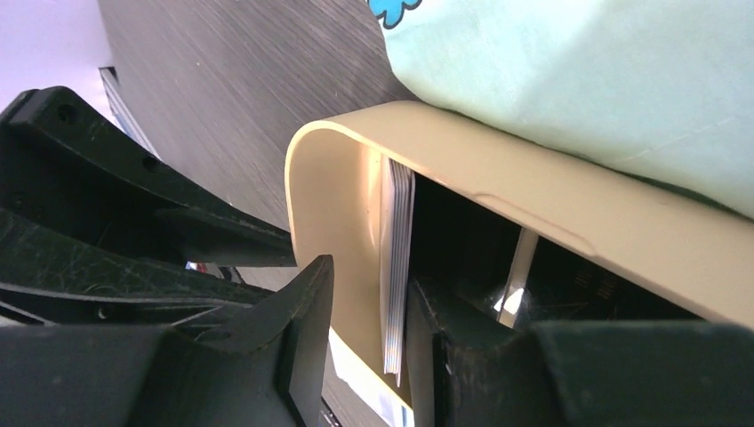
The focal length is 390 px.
Exercise: find the lateral displacement from the fingertips to the tan tray at [677, 245]. (Unit: metres)
=> right 0.061
